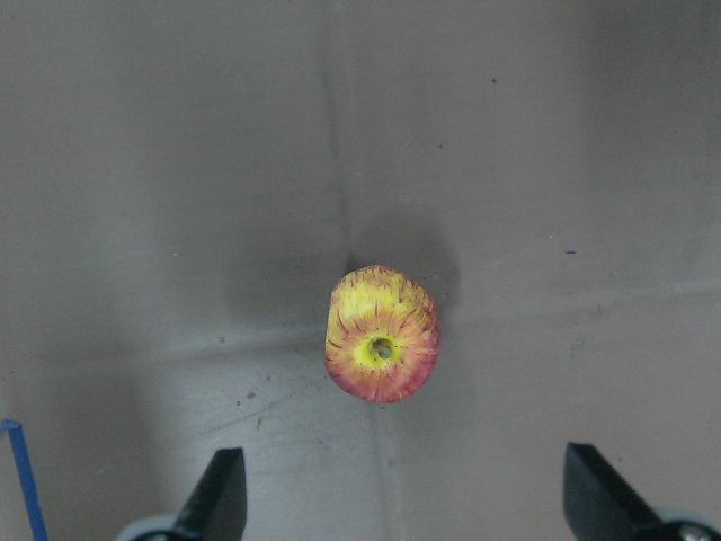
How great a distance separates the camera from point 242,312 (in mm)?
329

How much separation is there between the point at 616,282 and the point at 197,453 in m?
0.288

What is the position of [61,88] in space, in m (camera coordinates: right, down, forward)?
(-0.179, -0.109, 0.310)

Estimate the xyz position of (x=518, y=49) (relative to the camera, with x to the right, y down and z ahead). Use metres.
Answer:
(0.092, -0.131, 0.306)

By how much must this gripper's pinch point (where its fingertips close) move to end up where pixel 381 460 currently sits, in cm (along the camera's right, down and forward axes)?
(0.0, 6.5, 18.0)

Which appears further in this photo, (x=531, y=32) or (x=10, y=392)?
(x=10, y=392)

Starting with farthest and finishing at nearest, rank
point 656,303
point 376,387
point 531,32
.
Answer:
point 656,303, point 531,32, point 376,387

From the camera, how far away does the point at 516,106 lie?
310 mm

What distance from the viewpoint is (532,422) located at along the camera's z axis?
336mm

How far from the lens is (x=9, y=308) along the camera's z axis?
330 millimetres

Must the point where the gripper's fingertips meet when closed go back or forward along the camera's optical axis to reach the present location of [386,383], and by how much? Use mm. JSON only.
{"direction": "forward", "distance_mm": 111}

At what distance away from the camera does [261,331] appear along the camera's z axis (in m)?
0.330

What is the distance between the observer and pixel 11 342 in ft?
1.091

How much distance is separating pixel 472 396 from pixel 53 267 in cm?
27.6

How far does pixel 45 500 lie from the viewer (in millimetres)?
346

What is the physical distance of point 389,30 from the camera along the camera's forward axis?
30.5 centimetres

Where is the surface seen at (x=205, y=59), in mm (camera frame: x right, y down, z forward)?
(-92, -125, 308)

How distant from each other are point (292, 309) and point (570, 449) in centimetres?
21.3

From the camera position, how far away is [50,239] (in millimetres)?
324

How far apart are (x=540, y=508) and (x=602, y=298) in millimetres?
145

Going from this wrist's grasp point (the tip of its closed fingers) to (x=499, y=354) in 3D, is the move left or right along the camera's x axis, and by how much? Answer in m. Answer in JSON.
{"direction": "right", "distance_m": 0.075}

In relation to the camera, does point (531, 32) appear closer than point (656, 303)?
Yes

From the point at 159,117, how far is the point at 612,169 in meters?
0.274

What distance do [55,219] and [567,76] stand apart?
12.65 inches

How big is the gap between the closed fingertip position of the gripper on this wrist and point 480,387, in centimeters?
18.5

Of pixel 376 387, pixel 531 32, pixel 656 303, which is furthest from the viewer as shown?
pixel 656 303

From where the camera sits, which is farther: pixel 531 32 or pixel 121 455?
pixel 121 455
